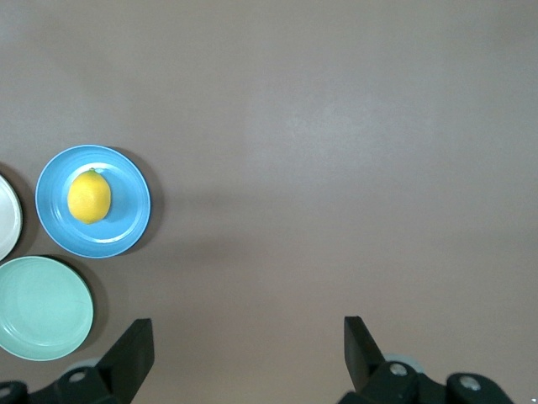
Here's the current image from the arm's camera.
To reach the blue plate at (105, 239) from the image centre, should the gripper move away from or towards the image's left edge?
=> towards
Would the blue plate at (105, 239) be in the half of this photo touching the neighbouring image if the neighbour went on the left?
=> yes
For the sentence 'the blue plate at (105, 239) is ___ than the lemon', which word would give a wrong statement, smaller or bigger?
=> smaller
